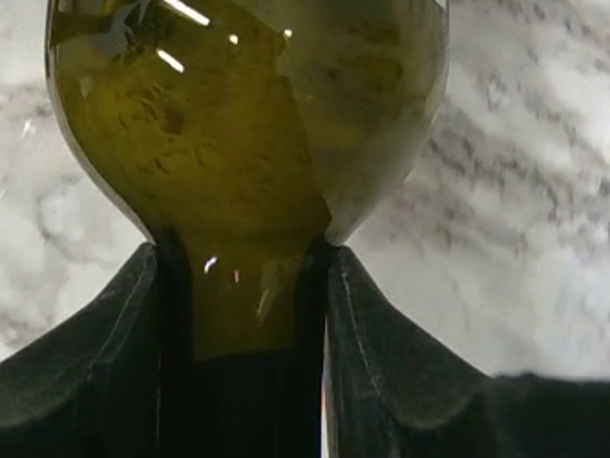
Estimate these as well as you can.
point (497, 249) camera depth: 21.8 cm
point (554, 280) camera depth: 21.5 cm
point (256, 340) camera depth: 11.7 cm
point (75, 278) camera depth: 25.5 cm
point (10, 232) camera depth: 26.0 cm
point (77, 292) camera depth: 25.5 cm
